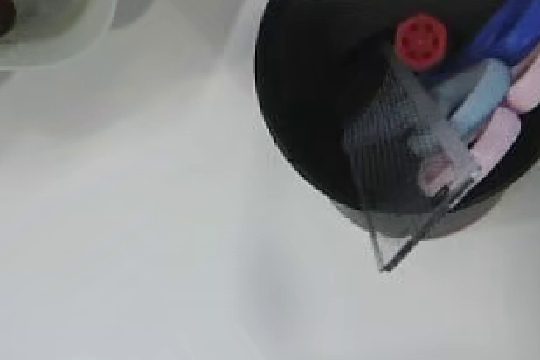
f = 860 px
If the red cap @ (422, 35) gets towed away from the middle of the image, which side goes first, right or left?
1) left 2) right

2)

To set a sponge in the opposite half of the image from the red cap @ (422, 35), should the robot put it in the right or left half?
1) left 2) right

1)

